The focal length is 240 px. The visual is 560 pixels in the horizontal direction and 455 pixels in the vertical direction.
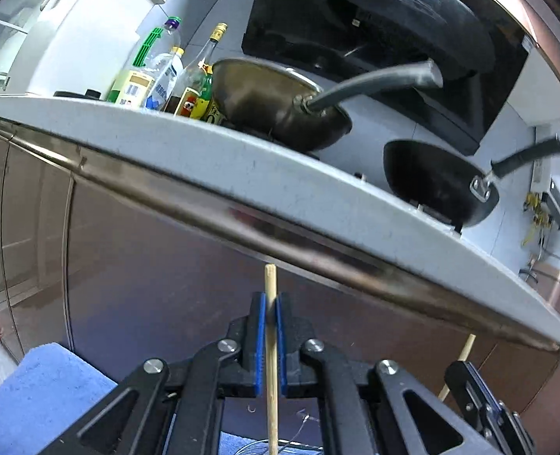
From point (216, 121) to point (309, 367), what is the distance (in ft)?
2.260

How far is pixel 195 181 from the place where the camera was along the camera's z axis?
173 millimetres

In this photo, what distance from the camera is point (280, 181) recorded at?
16.9 centimetres

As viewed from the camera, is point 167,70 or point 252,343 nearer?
point 252,343

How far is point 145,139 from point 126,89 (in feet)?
1.090

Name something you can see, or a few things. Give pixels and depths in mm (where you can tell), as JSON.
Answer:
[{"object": "wooden chopstick", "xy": [272, 371], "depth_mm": 122}, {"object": "blue mat", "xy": [37, 394]}]

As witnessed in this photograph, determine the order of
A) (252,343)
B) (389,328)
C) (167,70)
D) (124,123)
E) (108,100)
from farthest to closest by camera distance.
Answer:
(167,70), (108,100), (389,328), (124,123), (252,343)

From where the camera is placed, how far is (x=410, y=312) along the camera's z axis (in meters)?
0.189

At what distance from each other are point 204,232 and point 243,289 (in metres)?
0.056

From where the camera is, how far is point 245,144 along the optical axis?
165 millimetres

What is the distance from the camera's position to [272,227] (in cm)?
18.0

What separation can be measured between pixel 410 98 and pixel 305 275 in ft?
2.399

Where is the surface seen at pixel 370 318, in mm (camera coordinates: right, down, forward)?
(81, 80, 192)

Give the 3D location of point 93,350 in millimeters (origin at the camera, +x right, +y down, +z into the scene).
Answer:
(-258, 169, 222)

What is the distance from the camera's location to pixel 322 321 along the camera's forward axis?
194mm

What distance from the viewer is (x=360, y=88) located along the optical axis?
25.7cm

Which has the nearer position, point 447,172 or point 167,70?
point 447,172

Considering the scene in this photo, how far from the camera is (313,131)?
41.5cm
